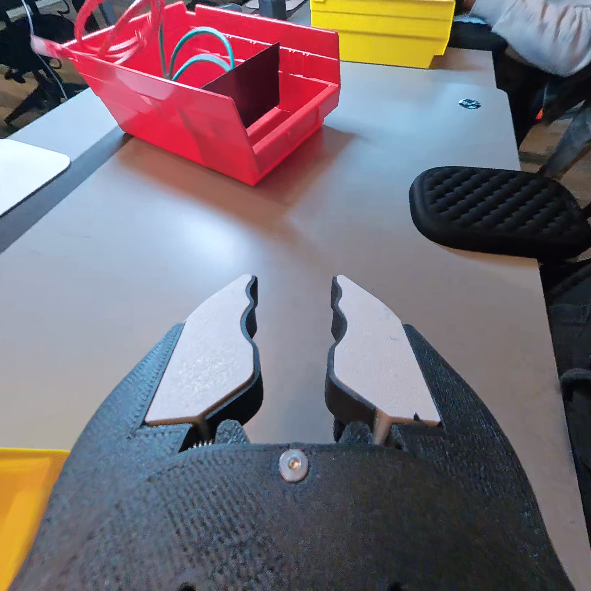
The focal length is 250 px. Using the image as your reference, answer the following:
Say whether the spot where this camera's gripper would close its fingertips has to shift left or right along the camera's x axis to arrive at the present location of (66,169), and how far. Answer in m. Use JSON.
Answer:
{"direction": "left", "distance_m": 0.323}

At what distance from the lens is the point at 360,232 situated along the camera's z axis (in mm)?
286

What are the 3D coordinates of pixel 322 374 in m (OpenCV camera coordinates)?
(0.023, 0.066, 0.208)

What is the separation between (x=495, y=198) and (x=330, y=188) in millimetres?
189

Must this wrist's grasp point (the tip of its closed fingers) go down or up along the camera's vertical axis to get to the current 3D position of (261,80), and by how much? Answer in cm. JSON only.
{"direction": "up", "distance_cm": 30.2}

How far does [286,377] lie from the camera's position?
0.206 m

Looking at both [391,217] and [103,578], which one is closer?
[103,578]

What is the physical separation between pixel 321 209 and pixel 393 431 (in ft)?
0.921

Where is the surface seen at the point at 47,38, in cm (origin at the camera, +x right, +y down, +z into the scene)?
(-141.7, -146.7, 141.8)

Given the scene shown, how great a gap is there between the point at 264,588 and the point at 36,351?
290 mm

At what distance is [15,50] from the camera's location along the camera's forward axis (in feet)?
4.649

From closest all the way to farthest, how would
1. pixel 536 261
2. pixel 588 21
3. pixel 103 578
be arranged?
1. pixel 103 578
2. pixel 536 261
3. pixel 588 21

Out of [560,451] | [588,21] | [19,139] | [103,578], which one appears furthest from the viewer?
[588,21]

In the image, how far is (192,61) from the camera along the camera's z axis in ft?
1.114

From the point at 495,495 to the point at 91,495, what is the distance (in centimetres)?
7.9

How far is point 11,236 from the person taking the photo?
0.946 ft

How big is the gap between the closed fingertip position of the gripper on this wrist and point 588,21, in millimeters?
964

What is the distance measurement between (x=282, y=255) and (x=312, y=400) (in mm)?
149

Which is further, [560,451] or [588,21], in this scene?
[588,21]

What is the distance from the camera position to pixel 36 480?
13.1cm

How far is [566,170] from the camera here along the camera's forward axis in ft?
2.551

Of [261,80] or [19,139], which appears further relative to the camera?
[19,139]

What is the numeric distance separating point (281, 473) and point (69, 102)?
68.9cm

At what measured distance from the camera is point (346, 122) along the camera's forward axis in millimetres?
404

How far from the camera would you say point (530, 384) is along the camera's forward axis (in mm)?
201

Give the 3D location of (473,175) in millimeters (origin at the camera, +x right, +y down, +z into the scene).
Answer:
(218, -146, 303)

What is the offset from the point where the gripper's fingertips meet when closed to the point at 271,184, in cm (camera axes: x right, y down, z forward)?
(-3.2, -13.9, 18.6)
